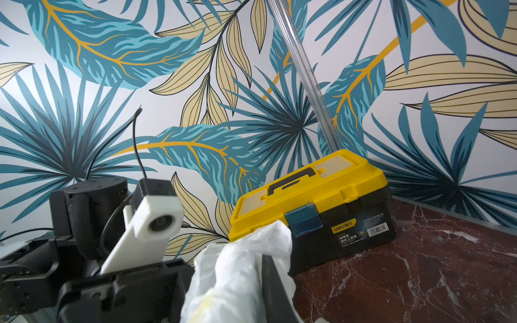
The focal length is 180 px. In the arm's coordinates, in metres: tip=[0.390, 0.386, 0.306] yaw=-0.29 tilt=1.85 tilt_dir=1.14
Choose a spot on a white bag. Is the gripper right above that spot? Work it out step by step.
White bag: pixel (223, 297)
Going straight down, the gripper lands at: (255, 262)
Offset right in the picture ≈ -0.007 m
Offset up in the picture ≈ -0.028 m
Picture right, in the arm's axes = (cos(yaw), sin(yaw)) = (cos(-0.29), sin(-0.29)) = (0.958, -0.286)
Picture up, in the arm's axes = (-sin(yaw), cos(yaw)) = (0.286, 0.958)
Move = offset right × picture right + offset up × picture up = -0.007 × (0.958, -0.286) + (-0.028) × (0.286, 0.958) = (-0.015, -0.025) m
Goal = tip + move = (0.390, 0.386) + (-0.015, -0.025) = (0.375, 0.361) m
Length of the move = √((-0.015)² + (-0.025)²) = 0.029 m
Lined up (within 0.02 m)? 0.029 ≥ 0.02, so no
